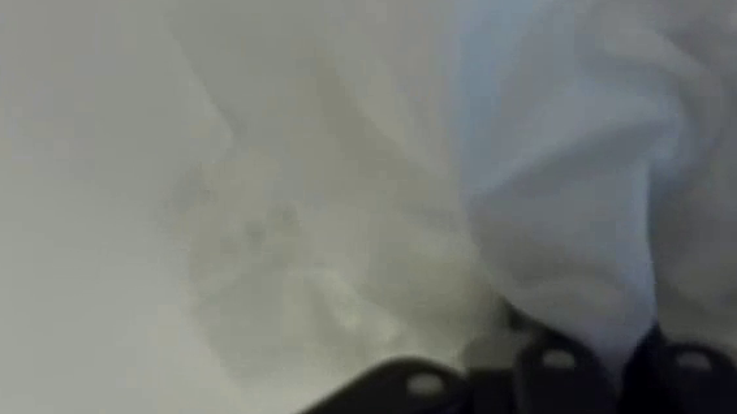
1. Point column 279, row 298 is how far from point column 613, row 365 in mm?
about 64 mm
2. Which is nearer to the camera, would you say: point column 279, row 298 or point column 531, row 147?
point column 531, row 147
3. depth from camera for point column 675, row 57
[mm]
about 143 mm
4. What distance is point column 333, row 281 from the camera at in mm?
about 163 mm
5. camera to point column 613, row 365 distance pls
[mm]
about 132 mm
6. Distance, point column 337, row 146 to point column 333, row 281 in mm?
about 26 mm
